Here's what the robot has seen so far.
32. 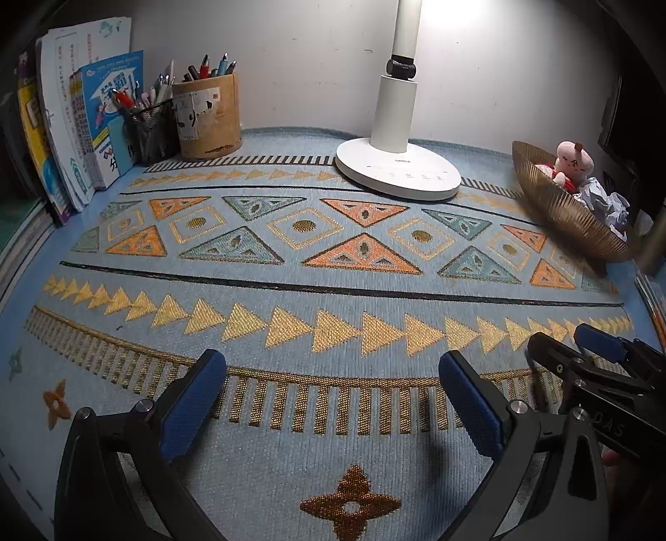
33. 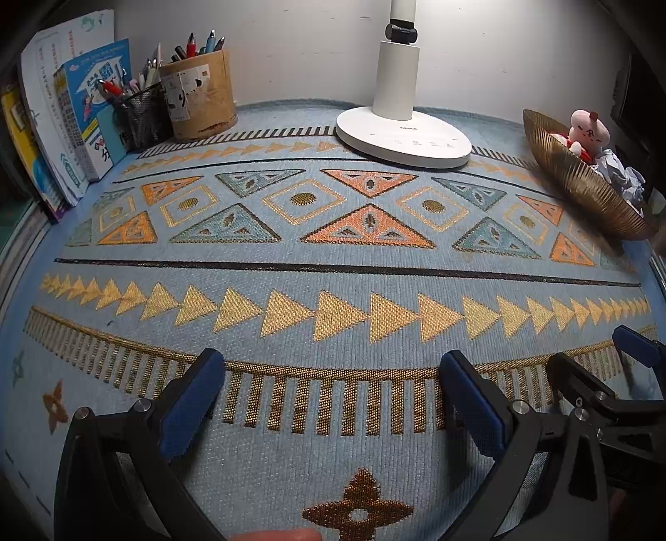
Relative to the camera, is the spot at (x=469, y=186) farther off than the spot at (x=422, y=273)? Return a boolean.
true
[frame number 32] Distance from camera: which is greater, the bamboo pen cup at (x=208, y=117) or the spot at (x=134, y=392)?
the bamboo pen cup at (x=208, y=117)
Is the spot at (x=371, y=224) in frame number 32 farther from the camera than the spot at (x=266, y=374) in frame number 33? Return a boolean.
true
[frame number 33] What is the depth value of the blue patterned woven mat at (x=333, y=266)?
14.6 cm
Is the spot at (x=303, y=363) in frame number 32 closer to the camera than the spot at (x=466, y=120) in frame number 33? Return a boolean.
true
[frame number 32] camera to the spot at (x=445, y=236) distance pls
21.1 cm
